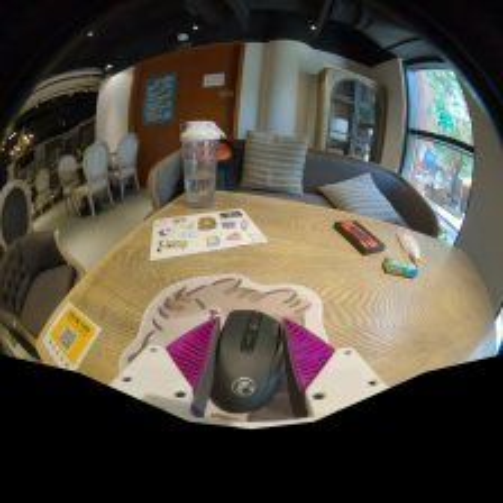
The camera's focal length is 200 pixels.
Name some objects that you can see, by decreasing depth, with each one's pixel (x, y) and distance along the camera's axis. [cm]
white chair: [124, 167]; 233.8 cm
glass door cabinet: [351, 120]; 171.8 cm
striped pillow: [270, 162]; 121.4 cm
striped pillow: [360, 194]; 112.0 cm
dark leather sofa: [165, 180]; 107.4 cm
black and red box: [353, 232]; 41.4 cm
clear plastic bottle: [198, 142]; 38.2 cm
white sticker sheet: [174, 236]; 37.5 cm
green battery: [407, 270]; 30.5 cm
brown and white mousepad: [187, 304]; 24.3 cm

